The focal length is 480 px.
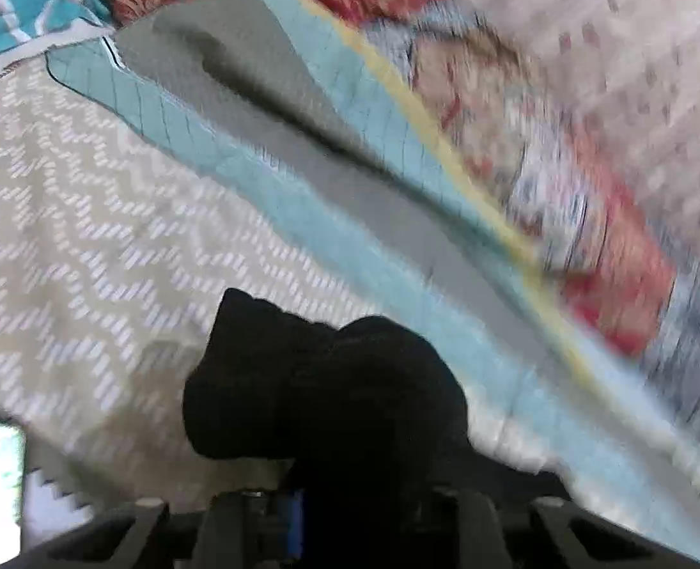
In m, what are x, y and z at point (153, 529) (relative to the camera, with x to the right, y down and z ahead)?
(-0.038, 0.045, 0.075)

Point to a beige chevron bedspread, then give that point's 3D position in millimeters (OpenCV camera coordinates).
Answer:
(51, 226), at (-176, -41, 241)

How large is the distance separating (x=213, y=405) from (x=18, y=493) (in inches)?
4.06

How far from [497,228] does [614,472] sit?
0.339m

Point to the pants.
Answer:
(326, 392)

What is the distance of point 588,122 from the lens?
3.634ft

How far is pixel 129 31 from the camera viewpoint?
0.416 metres

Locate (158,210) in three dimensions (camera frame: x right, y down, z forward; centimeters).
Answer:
(-13.2, -5.4, 30.7)

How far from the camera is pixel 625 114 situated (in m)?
1.060

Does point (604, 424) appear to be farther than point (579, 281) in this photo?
No

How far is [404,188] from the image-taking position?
540 millimetres

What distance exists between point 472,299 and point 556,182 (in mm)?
250

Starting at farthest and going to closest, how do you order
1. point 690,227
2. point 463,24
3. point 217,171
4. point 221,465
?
point 690,227
point 463,24
point 217,171
point 221,465

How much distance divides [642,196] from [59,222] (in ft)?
4.636

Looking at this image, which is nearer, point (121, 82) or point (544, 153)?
point (121, 82)

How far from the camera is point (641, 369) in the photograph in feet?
2.327

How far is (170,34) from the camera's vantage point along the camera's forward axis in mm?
448

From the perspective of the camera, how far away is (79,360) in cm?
20.0

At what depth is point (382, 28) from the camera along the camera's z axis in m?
0.663
